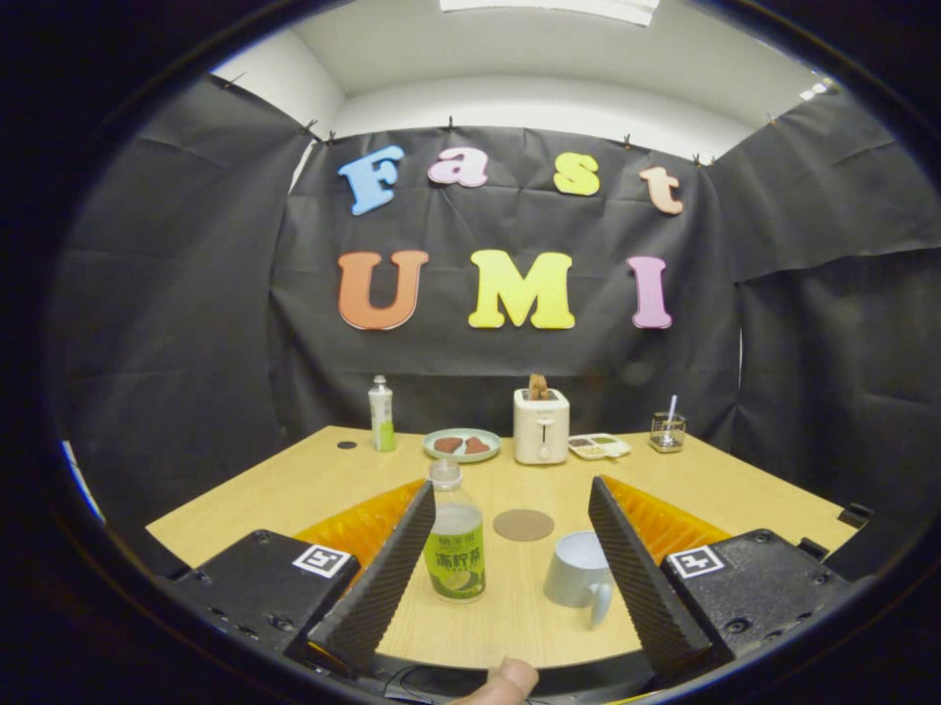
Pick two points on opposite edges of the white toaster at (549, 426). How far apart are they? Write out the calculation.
Real size ≈ 12.4 cm
Opposite edges: (514, 426), (569, 426)
Size in the image = 569 − 514 = 55 px
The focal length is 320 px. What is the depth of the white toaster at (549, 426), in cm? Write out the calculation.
Distance = focal length × real size ÷ size in the image = 320 × 12.4 ÷ 55 = 72.1 cm
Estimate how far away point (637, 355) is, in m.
1.03
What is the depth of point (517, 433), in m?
0.70
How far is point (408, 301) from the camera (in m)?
0.95
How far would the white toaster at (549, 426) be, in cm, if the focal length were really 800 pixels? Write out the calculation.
Distance = focal length × real size ÷ size in the image = 800 × 12.4 ÷ 55 = 180.4 cm
